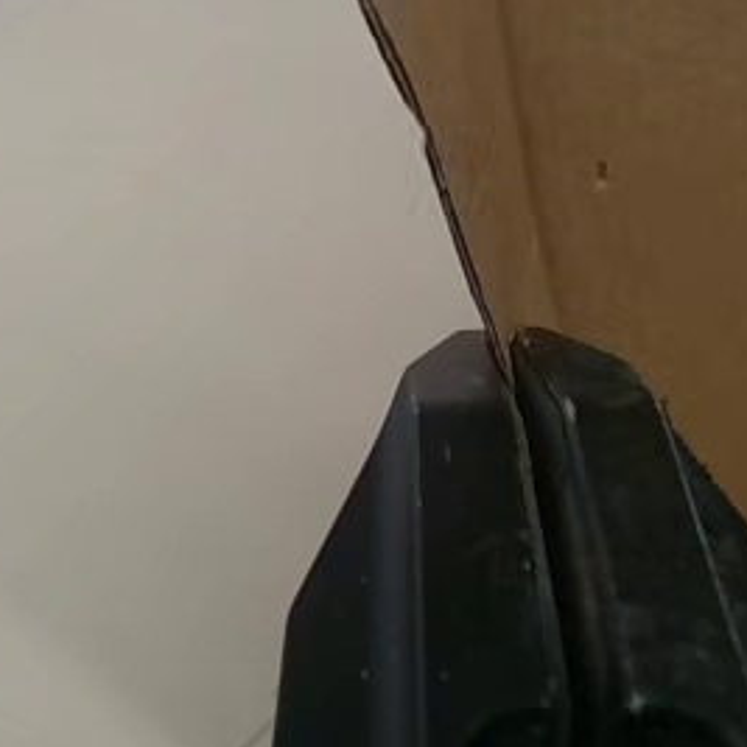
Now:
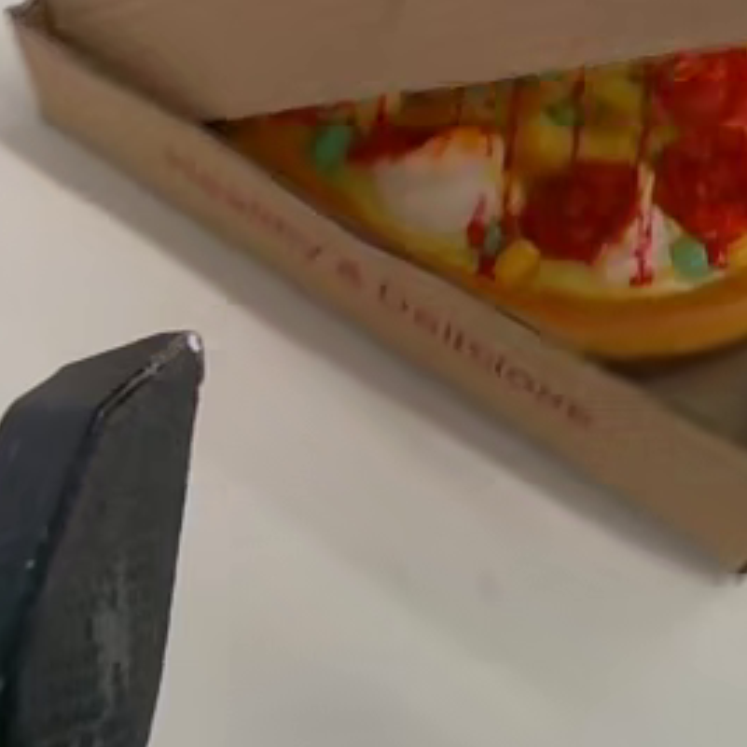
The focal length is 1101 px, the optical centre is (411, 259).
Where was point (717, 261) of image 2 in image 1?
out of view
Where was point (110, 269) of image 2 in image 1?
out of view
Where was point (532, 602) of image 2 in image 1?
out of view
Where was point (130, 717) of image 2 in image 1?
on the gripper
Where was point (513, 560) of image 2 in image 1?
out of view
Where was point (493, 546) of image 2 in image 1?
out of view
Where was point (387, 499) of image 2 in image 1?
out of view
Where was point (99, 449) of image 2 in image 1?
on the gripper
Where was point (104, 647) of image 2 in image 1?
on the gripper
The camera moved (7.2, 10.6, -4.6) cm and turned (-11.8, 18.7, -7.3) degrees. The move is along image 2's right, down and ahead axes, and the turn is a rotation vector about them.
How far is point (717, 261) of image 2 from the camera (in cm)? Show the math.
In image 1: out of view, so can't triangulate
Estimated depth ~ 24.2 cm
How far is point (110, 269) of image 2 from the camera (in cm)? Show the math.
In image 1: out of view, so can't triangulate
Estimated depth ~ 23.9 cm
